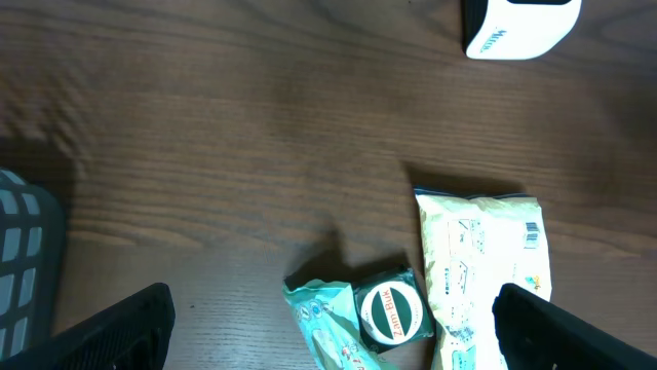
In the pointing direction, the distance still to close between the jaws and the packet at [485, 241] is 6.2 inches.
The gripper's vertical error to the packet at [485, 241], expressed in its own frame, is 3.5 inches down.
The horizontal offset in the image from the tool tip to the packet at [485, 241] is 5.0 inches right.
